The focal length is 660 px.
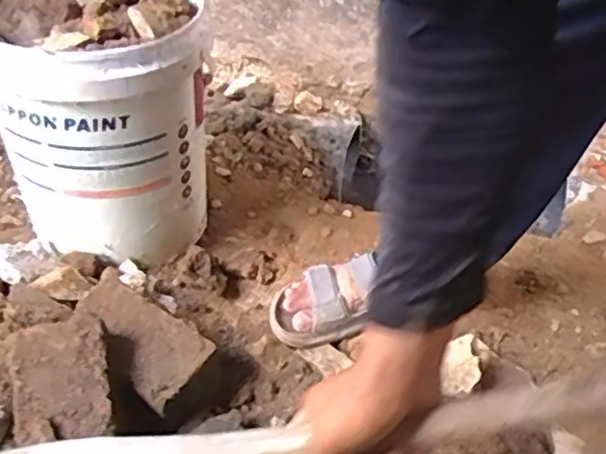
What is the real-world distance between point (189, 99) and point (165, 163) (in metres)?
0.091

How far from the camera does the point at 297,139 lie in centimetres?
126.6

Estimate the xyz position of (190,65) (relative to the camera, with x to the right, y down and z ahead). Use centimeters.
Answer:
(-13.8, -19.7, 83.8)

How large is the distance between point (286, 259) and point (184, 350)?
286 mm

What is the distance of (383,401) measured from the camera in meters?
0.429

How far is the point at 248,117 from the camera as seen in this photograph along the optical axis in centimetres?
128.9

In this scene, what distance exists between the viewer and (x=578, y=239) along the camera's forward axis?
1.063 metres

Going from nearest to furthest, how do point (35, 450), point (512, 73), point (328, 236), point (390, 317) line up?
1. point (512, 73)
2. point (390, 317)
3. point (35, 450)
4. point (328, 236)

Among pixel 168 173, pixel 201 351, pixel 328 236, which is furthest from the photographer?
pixel 328 236

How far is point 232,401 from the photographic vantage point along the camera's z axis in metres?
0.837

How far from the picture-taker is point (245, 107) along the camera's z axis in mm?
1306

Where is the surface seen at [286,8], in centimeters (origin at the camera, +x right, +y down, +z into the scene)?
(-2.9, -40.6, 126.5)

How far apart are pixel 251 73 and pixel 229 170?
0.869 feet

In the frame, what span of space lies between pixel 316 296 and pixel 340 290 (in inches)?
1.36

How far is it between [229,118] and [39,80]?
0.531m

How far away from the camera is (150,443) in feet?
1.658

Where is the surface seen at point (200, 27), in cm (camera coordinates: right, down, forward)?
(-12.6, -24.8, 85.1)

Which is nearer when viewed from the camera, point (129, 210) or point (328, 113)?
point (129, 210)

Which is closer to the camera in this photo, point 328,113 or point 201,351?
point 201,351

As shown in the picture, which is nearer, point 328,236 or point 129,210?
point 129,210

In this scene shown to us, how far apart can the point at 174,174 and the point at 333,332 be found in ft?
1.008

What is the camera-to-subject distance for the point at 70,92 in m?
0.782

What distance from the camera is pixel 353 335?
2.942 feet
